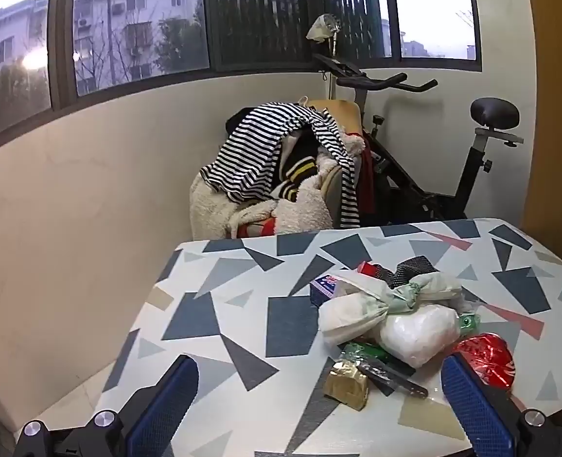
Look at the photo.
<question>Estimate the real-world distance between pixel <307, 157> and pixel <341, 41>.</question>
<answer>1194mm.</answer>
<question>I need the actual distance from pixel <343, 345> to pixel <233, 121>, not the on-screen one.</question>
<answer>1011mm.</answer>
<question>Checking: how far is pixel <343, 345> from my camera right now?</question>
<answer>406mm.</answer>
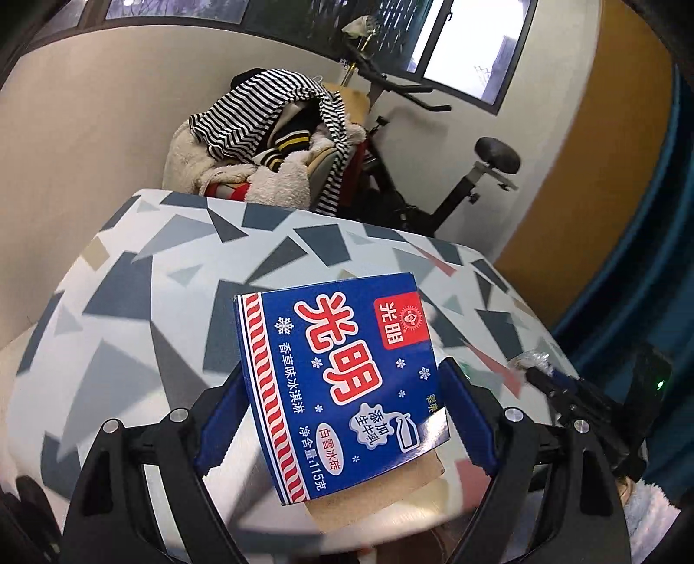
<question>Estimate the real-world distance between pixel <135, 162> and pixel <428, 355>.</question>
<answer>1072mm.</answer>
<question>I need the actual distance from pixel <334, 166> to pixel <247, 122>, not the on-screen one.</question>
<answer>316mm.</answer>
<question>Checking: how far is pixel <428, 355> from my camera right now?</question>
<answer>106mm.</answer>
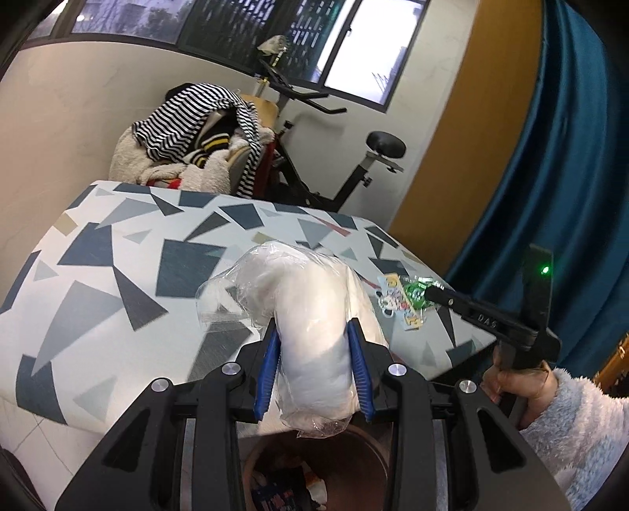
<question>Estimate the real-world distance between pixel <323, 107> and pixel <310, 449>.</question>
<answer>1539mm.</answer>
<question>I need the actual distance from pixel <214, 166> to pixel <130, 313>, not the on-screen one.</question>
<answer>595mm.</answer>
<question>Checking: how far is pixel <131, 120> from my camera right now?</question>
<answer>695mm.</answer>
